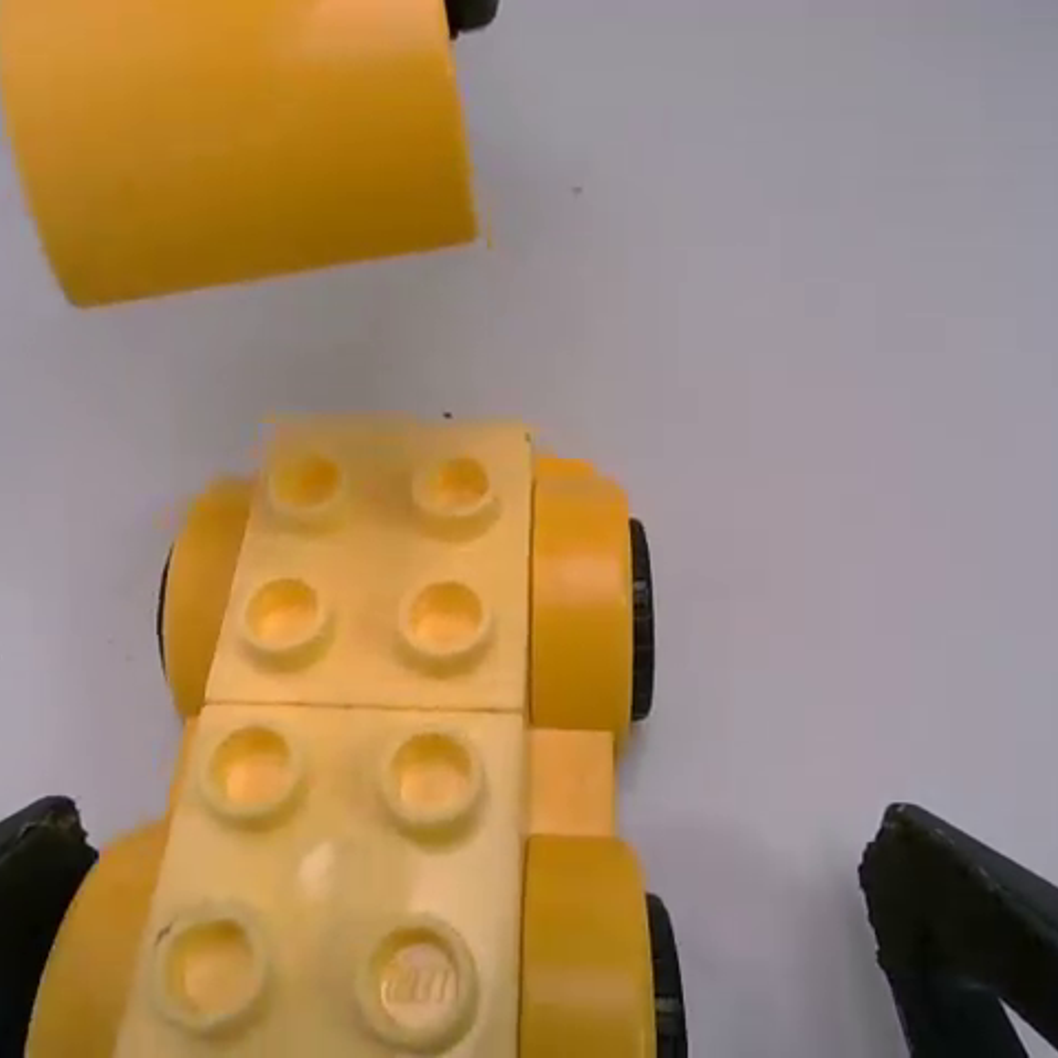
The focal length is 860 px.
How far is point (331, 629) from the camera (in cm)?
8.7
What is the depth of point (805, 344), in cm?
16.3
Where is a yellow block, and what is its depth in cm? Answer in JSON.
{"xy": [203, 142], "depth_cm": 6.3}
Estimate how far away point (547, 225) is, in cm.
18.9
